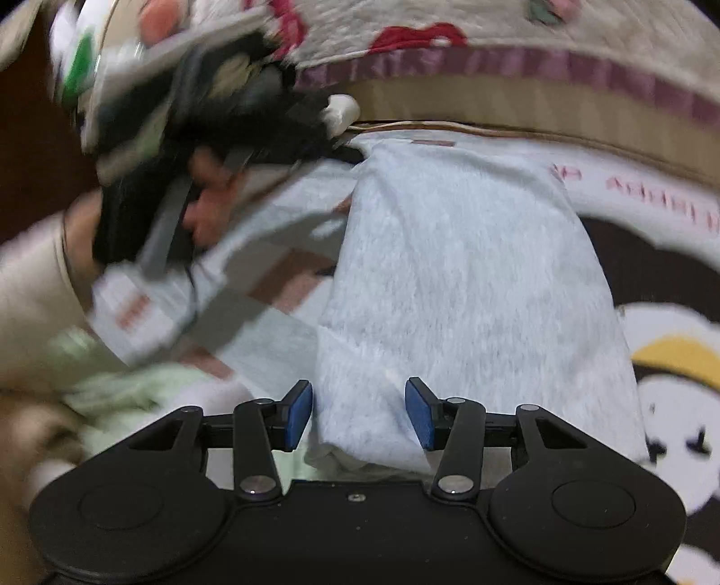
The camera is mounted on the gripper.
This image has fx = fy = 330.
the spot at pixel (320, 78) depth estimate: 18.8 inches
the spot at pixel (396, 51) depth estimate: 14.7 inches
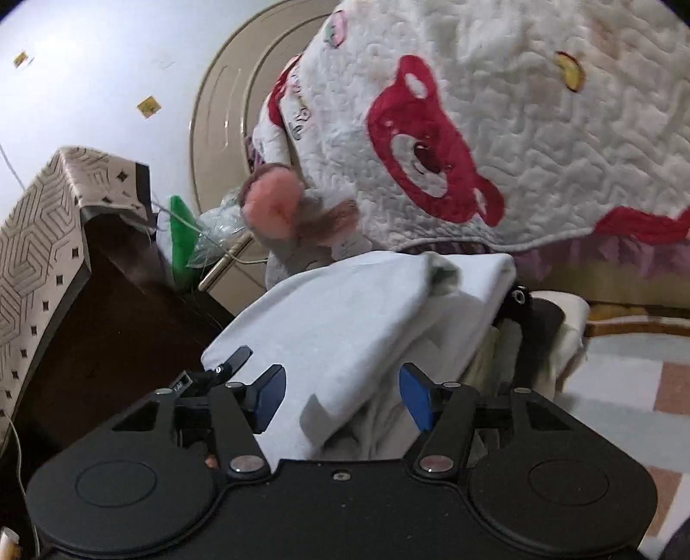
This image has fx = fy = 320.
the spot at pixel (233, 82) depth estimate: 32.2 inches
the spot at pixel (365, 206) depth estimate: 22.4 inches
